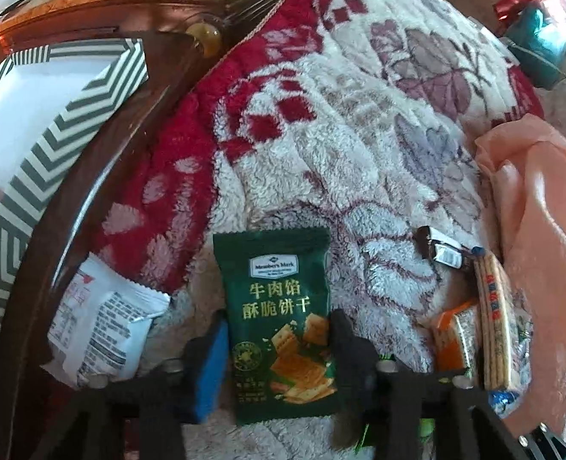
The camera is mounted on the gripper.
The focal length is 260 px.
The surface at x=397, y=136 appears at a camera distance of 0.205 m.
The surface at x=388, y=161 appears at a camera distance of 0.189 m.
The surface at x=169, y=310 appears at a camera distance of 0.117 m.
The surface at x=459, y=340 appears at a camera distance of 0.120 m.
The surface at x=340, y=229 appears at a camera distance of 0.153 m.
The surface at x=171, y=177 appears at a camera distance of 0.149 m.
